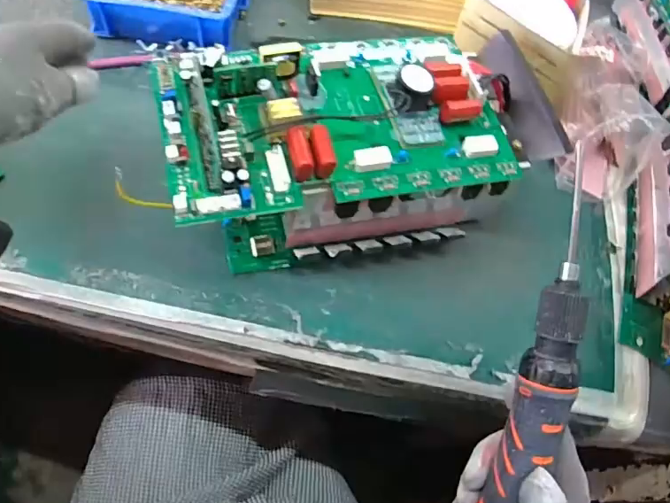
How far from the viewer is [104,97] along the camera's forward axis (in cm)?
42.8

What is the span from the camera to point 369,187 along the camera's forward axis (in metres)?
0.325

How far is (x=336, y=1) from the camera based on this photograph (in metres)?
0.500

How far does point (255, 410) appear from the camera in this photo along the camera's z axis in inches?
21.42

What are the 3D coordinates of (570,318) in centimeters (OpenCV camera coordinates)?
(13.7, 3.4, 28.6)

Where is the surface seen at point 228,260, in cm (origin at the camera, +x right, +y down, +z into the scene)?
(-7.8, 0.6, 39.3)

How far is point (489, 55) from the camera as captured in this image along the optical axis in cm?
39.5

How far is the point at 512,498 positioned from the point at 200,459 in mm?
312

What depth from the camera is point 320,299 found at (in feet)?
1.289

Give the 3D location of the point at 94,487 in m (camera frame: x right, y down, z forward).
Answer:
(-0.221, 0.234, 0.457)

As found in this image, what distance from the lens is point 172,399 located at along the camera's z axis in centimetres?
50.0

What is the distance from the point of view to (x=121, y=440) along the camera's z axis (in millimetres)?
480

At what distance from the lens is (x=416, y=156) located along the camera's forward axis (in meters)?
0.339
